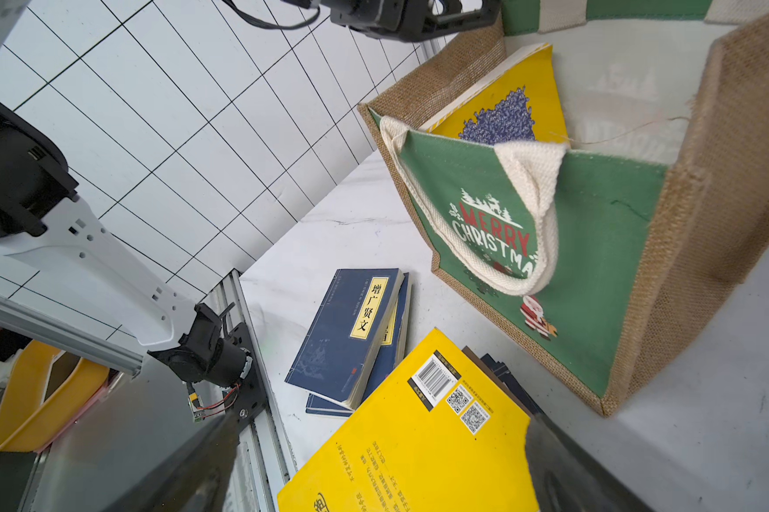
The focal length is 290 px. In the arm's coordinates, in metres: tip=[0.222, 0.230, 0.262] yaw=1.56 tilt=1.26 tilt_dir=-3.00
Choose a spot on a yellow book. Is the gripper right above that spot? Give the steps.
Yellow book: at (416, 455)
Spot straight below the gripper: (478, 501)
Gap right in the picture ≈ -0.041 m
Gap up in the picture ≈ 0.030 m
Picture right, in the arm's axes = (cos(yaw), sin(yaw)) = (cos(1.56), sin(1.56)) = (0.011, 1.000)
Picture up, in the arm's axes = (-sin(yaw), cos(yaw)) = (-1.000, 0.011)
Move = gap right × picture right + gap up × picture up = -0.041 × (0.011, 1.000) + 0.030 × (-1.000, 0.011) = (-0.030, -0.041) m
New position = tip + move = (0.222, 0.230) + (-0.030, -0.041) = (0.192, 0.189) m
Length of the move = √((-0.030)² + (-0.041)²) = 0.051 m
Lined up (within 0.02 m)? 0.051 ≥ 0.02, so no
